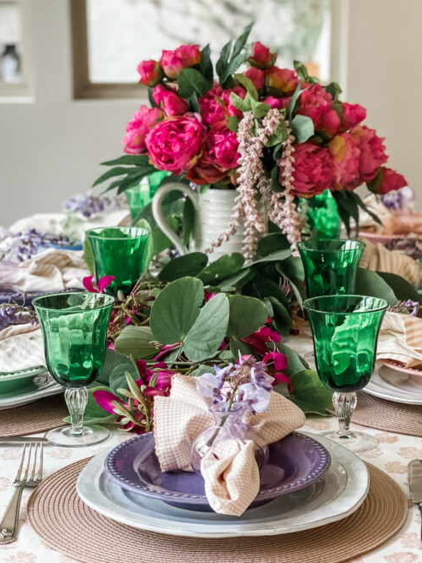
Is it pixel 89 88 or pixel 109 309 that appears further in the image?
pixel 89 88

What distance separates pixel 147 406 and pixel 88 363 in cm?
8

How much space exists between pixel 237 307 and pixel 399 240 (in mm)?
969

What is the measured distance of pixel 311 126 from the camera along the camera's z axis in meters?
1.35

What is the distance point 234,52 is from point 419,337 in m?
0.60

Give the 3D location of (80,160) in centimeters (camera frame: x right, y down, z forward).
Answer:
(-53, -49, 375)

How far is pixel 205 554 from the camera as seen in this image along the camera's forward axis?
74 centimetres

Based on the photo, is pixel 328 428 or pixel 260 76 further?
pixel 260 76

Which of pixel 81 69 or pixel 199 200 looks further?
pixel 81 69

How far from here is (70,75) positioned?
12.0ft

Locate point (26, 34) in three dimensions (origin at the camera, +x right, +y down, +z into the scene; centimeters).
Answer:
(-75, -100, 375)

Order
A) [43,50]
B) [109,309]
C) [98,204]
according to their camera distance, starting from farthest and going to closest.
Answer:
[43,50] > [98,204] > [109,309]

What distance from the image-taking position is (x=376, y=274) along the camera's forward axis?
134 centimetres

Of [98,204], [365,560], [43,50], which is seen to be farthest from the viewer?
[43,50]

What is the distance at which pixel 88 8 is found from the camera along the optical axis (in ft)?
12.7

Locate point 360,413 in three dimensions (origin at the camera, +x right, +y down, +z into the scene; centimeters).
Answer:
(18, 16, 108)

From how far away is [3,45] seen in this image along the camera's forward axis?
3.90 metres

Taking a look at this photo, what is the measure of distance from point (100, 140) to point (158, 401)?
9.80 ft

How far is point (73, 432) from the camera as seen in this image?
1.02 metres

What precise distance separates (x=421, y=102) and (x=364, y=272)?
2445mm

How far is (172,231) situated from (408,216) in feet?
2.87

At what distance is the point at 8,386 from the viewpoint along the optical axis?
112 centimetres

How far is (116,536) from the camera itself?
2.54 ft
